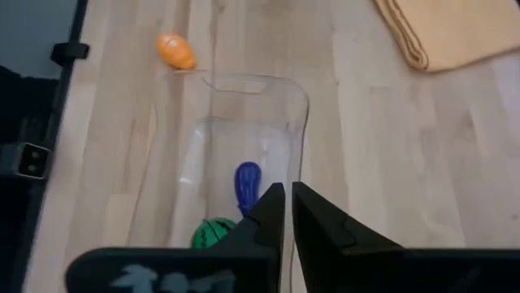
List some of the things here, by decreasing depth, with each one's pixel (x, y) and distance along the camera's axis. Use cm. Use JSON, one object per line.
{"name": "folded yellow cloth", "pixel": [431, 35], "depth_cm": 35.1}
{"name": "clear plastic bin", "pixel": [207, 125], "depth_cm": 34.6}
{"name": "orange toy", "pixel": [175, 50], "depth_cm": 34.6}
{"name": "blue toy eggplant", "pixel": [248, 175], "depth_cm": 30.0}
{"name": "green toy watermelon", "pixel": [210, 231], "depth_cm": 26.0}

